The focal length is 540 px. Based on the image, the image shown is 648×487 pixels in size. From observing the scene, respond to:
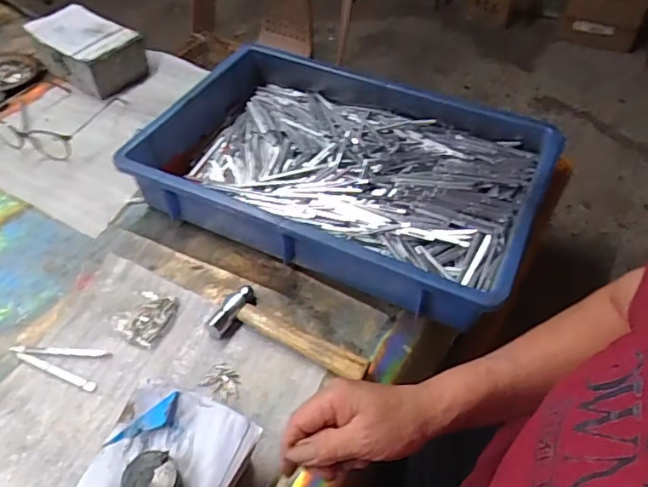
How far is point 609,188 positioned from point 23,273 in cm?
125.9

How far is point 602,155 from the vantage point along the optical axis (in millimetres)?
1374

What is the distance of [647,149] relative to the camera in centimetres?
136.8

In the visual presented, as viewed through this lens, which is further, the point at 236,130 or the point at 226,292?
the point at 236,130

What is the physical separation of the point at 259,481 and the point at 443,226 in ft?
0.977

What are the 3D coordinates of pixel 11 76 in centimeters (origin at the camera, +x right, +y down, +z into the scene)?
(-46.1, -24.6, 78.8)

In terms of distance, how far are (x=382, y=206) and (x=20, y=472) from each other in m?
0.405

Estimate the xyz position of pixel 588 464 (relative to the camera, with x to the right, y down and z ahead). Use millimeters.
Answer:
(130, 109, 268)

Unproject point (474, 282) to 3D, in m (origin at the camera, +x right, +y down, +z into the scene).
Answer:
(0.147, 0.038, 0.526)

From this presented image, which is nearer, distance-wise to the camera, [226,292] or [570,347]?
[570,347]

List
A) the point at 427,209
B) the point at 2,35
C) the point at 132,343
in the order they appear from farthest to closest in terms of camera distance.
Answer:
the point at 2,35 → the point at 427,209 → the point at 132,343

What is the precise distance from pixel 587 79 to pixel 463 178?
1.150 m

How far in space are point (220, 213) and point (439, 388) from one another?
289 millimetres

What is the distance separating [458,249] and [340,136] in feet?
0.692

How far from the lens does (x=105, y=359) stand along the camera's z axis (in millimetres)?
501

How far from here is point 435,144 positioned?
629 millimetres

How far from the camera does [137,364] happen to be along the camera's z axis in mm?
498

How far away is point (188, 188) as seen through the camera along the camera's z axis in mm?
543

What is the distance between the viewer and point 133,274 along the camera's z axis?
557 millimetres

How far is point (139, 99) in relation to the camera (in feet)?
2.480

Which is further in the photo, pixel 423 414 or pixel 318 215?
pixel 318 215

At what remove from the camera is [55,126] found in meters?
0.726

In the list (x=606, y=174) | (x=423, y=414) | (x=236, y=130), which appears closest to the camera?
(x=423, y=414)
